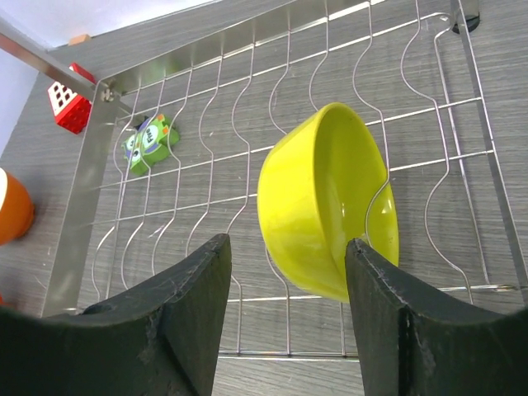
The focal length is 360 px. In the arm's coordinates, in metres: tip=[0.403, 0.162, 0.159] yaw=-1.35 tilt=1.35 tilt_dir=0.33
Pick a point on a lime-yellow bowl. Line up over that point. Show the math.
Lime-yellow bowl: at (297, 172)
Spot straight below the gripper: (299, 253)
Offset right in the image: about 0.007 m
Offset up in the image: about 0.031 m
Image right, in the arm's axes = (cos(yaw), sin(yaw)) = (cos(-1.35), sin(-1.35)) = (0.219, -0.976)
Image up, in the arm's axes = (-sin(yaw), cos(yaw)) = (0.976, 0.219)
Move = offset right * image right + offset up * image up = 0.007 * (0.219, -0.976) + 0.031 * (0.976, 0.219) = (0.032, 0.000) m
Target = tip + move = (0.403, 0.162) + (0.032, 0.000) = (0.435, 0.162) m
Length of the move = sqrt(0.032^2 + 0.000^2) = 0.032 m
Lined up to begin with (within 0.02 m)? 0.032 >= 0.02, so no
